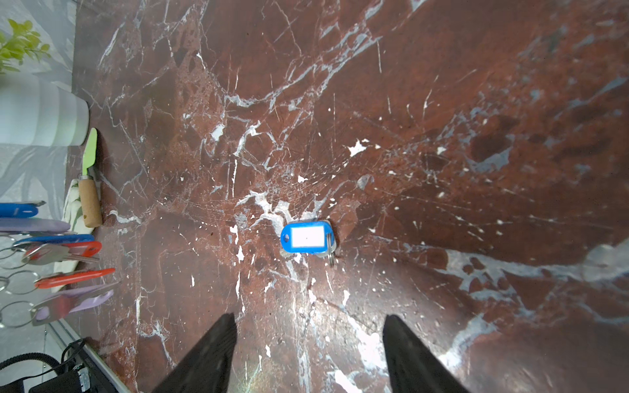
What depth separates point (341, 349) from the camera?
159 millimetres

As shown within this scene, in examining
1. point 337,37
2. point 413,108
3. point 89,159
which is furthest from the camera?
point 89,159

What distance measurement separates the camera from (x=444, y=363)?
0.13m

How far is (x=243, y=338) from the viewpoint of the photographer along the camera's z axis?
20.9cm

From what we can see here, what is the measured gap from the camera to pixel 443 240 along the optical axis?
0.427 feet

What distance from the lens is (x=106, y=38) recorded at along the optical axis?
418mm

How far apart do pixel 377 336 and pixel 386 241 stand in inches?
2.33

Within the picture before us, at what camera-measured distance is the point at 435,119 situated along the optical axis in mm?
134

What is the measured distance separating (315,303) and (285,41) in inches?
8.25

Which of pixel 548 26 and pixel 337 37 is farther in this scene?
pixel 337 37

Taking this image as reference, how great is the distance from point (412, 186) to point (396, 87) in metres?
0.06

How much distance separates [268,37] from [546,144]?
0.22m

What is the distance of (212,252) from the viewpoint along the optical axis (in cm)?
23.7

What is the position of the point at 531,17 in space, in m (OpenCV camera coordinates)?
(0.116, -0.087, 0.114)

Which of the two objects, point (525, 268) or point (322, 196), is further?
point (322, 196)

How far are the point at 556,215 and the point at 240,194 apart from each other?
217mm

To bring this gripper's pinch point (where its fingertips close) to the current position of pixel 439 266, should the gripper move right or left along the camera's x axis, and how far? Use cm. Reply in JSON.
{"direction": "right", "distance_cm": 8.0}

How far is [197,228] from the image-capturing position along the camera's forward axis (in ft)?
0.83

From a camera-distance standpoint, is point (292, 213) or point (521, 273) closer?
point (521, 273)

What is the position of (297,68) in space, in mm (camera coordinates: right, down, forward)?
(-7, -103, 188)

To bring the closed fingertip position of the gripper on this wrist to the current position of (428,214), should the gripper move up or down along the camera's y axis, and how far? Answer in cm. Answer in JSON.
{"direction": "up", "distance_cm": 4.1}

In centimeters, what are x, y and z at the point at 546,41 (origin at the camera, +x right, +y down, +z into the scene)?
(12.0, -7.4, 11.1)

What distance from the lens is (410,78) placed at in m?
0.14

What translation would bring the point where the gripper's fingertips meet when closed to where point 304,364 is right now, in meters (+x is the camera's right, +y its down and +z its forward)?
(0.000, 0.072, 0.080)

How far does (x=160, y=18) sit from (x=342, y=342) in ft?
1.44

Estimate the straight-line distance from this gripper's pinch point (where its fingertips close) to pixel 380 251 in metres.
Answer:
0.08

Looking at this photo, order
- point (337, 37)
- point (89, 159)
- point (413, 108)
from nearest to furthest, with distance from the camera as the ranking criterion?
point (413, 108) → point (337, 37) → point (89, 159)
